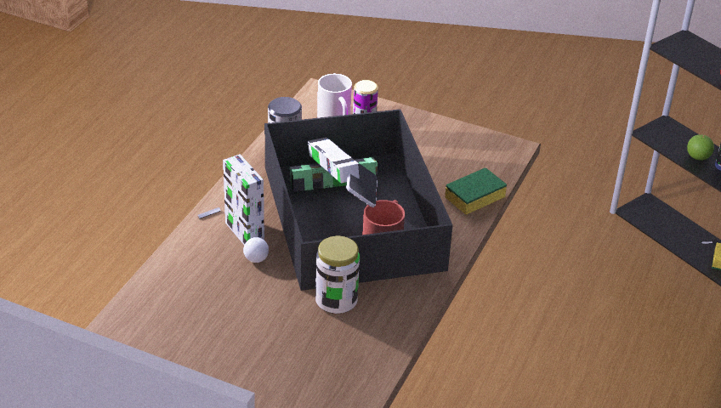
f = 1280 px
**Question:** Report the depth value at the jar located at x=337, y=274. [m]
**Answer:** about 2.39 m

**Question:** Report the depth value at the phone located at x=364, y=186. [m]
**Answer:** about 2.58 m

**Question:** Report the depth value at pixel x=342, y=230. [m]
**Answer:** about 2.65 m

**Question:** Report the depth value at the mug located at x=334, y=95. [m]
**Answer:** about 2.89 m

